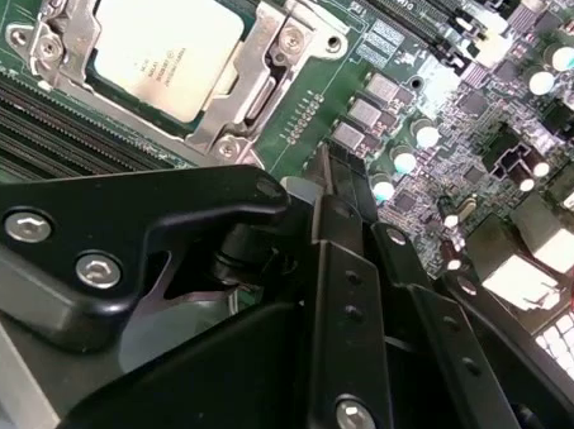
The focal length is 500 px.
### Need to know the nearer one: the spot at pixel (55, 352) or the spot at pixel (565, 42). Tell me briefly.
That's the spot at pixel (55, 352).

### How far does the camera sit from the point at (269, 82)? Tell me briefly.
The point at (269, 82) sits about 6.7 in away.

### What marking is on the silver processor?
Small lines of printed text

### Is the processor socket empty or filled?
The socket is filled with a silver-topped processor.

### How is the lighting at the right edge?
Very bright, with overexposed spots

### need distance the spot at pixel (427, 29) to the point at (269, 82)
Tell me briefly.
roughly 2.2 in

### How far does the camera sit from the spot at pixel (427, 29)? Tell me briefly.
Estimated at 6.4 in.

